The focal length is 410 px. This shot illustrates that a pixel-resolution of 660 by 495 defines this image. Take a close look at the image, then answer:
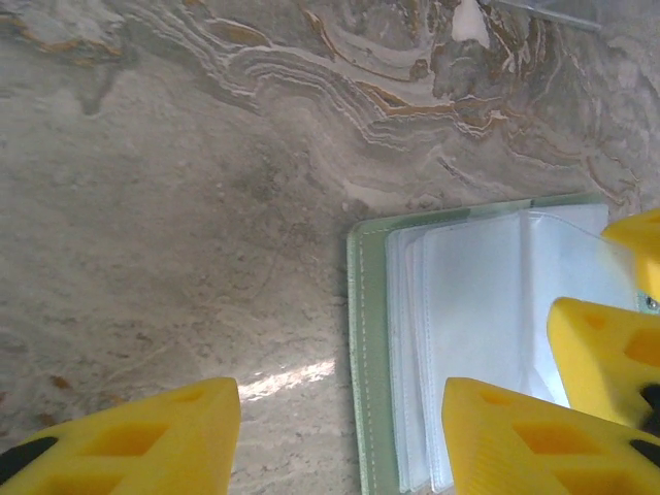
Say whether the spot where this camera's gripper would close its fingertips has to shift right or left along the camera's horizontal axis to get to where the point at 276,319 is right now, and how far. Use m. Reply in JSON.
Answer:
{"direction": "left", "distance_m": 0.019}

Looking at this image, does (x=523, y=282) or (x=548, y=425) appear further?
(x=523, y=282)

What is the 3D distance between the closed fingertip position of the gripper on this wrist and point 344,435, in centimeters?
5.7

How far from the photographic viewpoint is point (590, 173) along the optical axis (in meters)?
0.213

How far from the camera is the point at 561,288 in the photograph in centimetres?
18.8

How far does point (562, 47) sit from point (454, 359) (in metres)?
0.152

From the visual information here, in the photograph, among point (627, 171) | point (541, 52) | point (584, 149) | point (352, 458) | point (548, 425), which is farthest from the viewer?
point (627, 171)

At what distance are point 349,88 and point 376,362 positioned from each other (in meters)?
0.094

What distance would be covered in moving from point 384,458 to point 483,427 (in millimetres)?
96

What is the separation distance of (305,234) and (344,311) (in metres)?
0.030

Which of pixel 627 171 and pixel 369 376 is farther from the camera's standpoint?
pixel 627 171

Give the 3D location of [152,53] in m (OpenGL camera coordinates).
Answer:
(-0.044, 0.047, -0.096)

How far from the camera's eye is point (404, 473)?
15.9cm

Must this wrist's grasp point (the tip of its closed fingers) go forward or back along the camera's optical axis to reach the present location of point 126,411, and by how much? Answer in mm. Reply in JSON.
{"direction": "back", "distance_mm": 20}

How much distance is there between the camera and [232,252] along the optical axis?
0.367ft

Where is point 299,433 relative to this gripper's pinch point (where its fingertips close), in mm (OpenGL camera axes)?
(-13, -25, -37)

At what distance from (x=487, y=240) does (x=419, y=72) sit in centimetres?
7.3

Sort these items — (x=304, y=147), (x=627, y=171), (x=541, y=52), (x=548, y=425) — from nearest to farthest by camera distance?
(x=548, y=425), (x=304, y=147), (x=541, y=52), (x=627, y=171)

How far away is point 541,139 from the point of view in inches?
7.31

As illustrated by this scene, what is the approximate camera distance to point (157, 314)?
103 millimetres

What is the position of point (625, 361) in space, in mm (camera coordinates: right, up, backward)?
(64, -25, -89)

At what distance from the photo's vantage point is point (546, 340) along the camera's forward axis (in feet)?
0.612

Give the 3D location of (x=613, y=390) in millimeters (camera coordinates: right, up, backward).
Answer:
(59, -30, -85)

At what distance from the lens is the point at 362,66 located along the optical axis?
0.129 m

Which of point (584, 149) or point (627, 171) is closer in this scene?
point (584, 149)

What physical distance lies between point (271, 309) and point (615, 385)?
0.087 metres

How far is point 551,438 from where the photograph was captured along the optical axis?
70 millimetres
